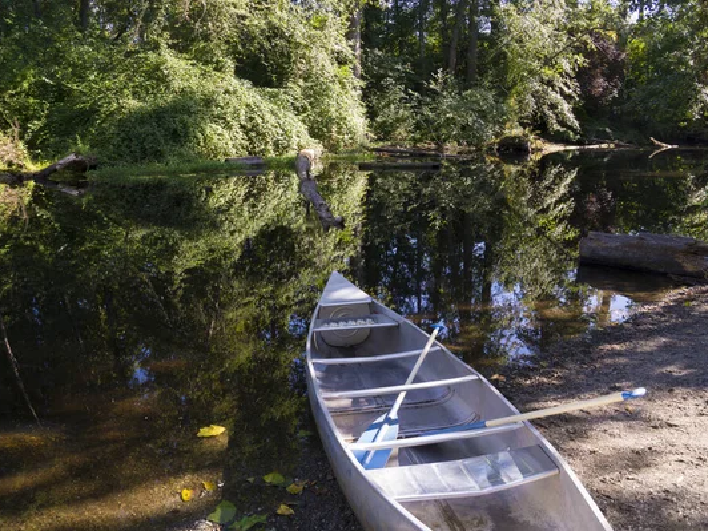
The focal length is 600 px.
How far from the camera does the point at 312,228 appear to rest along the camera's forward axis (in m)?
11.1

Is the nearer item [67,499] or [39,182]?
[67,499]

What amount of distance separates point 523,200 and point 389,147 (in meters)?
13.0

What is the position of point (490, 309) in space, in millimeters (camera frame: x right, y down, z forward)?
(1556, 501, 6877)

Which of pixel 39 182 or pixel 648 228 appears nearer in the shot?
pixel 648 228

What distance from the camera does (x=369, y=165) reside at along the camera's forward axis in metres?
23.4

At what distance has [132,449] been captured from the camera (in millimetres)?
4010

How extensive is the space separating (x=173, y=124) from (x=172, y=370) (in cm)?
1642

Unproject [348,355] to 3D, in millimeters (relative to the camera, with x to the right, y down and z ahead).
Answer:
(-50, 753, 5024)

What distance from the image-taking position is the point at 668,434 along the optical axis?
3.83 m

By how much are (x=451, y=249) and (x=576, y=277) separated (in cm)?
234

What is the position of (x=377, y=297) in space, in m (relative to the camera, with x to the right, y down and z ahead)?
(0.29, 0.40, 7.47)

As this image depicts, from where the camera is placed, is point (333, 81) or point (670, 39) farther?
point (333, 81)

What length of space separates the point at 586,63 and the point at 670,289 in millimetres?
29803

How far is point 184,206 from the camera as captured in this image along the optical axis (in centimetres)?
1312

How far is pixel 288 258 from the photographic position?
8999 millimetres

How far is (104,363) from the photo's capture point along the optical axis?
549 centimetres

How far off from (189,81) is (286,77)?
5223mm

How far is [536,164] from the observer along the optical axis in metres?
25.1

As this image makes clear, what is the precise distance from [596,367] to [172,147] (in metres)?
17.7

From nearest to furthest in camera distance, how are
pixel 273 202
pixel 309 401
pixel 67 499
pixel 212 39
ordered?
pixel 67 499 → pixel 309 401 → pixel 273 202 → pixel 212 39

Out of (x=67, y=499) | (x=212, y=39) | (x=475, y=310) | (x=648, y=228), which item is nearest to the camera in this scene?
(x=67, y=499)

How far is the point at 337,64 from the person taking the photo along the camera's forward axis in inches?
1058
